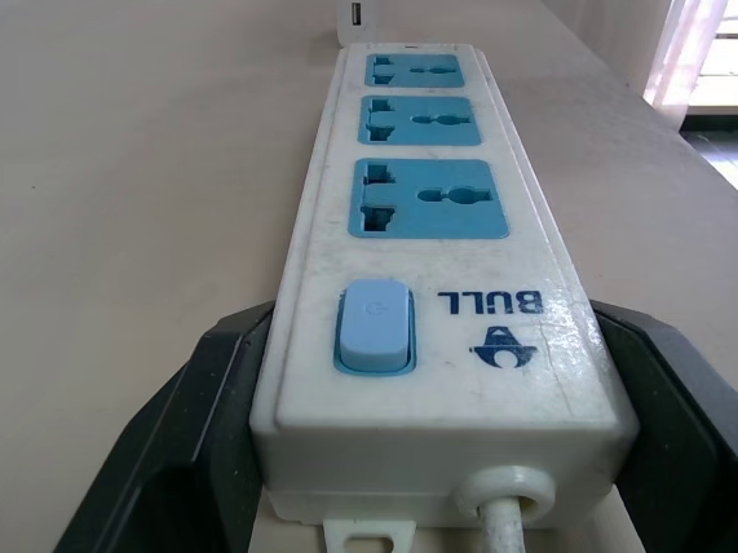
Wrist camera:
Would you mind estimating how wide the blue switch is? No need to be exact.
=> About 1 cm.
